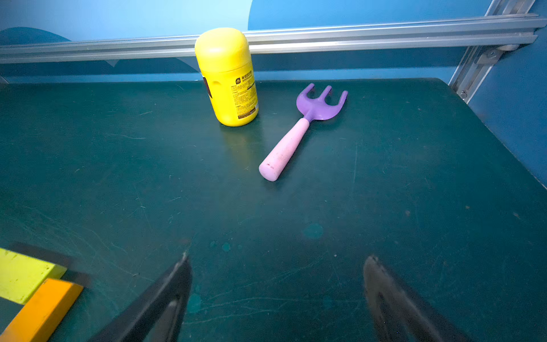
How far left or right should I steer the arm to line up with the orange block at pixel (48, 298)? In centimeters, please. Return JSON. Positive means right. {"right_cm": -18.6}
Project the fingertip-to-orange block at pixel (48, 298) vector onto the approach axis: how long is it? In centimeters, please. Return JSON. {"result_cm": 3.1}
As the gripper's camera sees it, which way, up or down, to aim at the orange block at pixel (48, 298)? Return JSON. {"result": "down"}
